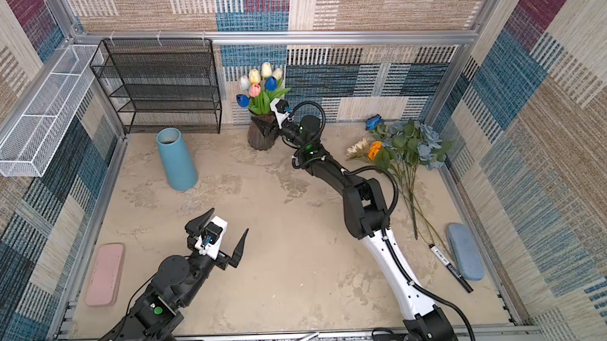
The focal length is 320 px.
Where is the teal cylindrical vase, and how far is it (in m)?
(178, 163), 0.966 m
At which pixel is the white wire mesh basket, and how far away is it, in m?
(71, 77), 0.895 m
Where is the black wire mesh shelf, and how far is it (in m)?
(153, 86), 1.130 m
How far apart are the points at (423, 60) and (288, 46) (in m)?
0.469
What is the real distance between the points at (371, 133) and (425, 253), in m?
0.474
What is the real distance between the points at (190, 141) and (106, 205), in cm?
35.7
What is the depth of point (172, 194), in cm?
104.6
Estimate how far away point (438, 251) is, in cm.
90.3
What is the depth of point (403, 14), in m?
0.954
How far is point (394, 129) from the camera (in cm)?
113.8
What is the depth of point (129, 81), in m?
1.112
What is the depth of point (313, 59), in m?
1.072
